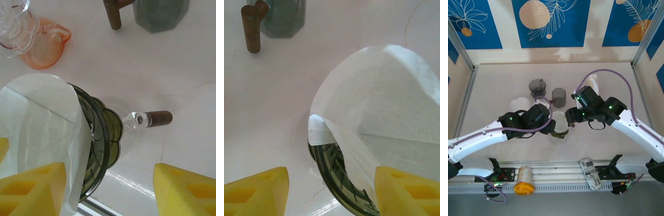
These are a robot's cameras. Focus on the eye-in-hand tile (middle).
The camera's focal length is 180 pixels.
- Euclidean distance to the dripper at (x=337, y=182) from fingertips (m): 0.006
